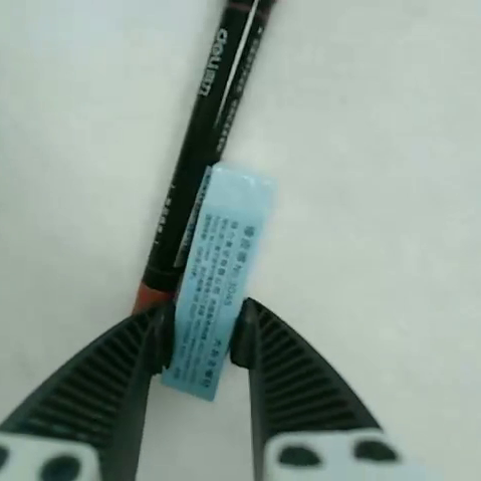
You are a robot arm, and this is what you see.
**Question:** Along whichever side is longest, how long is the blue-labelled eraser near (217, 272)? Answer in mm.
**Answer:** about 66mm

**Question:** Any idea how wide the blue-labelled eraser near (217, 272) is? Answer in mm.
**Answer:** about 17mm

